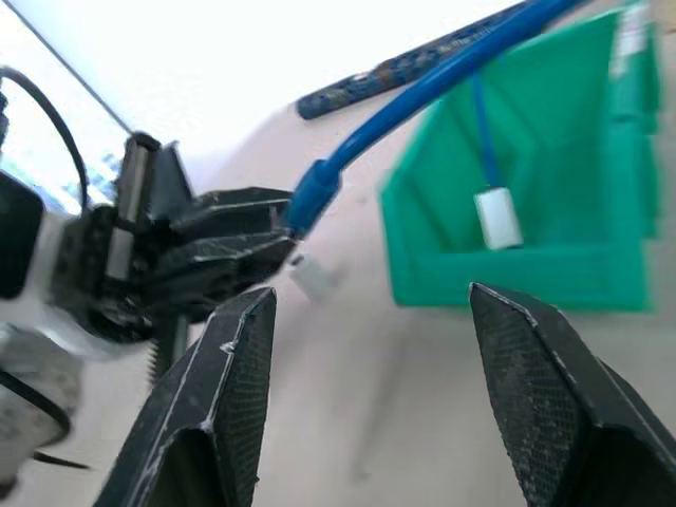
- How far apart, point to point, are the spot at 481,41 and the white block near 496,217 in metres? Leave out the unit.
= 0.137
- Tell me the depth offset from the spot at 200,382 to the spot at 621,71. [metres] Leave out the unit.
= 0.118
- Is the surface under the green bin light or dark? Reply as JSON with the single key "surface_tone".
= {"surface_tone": "light"}
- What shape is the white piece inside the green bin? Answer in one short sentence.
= It is a small rectangular block.
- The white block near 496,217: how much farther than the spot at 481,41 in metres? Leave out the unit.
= 0.123
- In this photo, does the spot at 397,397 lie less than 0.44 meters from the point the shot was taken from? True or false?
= True.
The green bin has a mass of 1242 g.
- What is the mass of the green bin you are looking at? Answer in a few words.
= 1242 g
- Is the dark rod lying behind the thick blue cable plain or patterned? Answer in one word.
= Patterned
